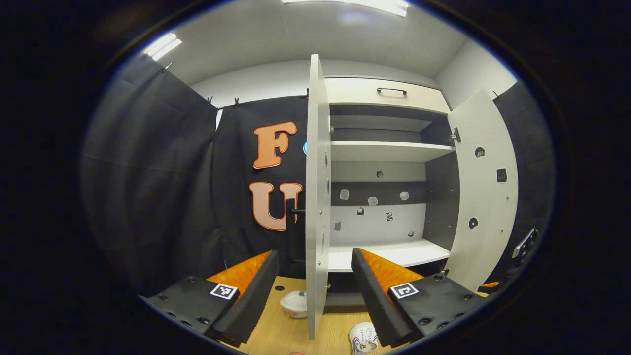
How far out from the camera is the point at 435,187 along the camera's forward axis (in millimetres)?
551

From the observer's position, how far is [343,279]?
21.94 inches

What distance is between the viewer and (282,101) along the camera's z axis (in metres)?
0.887

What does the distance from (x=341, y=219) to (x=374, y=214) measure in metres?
0.148

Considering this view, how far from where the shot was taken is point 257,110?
2.897ft

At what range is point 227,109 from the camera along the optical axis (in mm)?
885

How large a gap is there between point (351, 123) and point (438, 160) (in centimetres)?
43.1

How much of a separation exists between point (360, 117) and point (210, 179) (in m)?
0.859

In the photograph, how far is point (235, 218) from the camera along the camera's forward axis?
2.569 feet

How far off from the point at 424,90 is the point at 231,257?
1362mm

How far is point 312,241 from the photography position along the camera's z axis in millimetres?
191

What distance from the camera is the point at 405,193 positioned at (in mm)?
640

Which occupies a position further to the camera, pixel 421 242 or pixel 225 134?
pixel 225 134

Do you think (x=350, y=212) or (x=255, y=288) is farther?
(x=350, y=212)

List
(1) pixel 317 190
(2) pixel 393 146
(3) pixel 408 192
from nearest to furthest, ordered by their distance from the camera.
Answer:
1. (1) pixel 317 190
2. (2) pixel 393 146
3. (3) pixel 408 192

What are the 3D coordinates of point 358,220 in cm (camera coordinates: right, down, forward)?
(19.3, 20.1, 65.4)

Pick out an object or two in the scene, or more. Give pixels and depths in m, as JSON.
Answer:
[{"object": "handle", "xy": [392, 89], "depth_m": 0.461}]

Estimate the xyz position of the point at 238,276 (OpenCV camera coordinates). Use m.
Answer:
(-0.057, 0.082, 0.087)
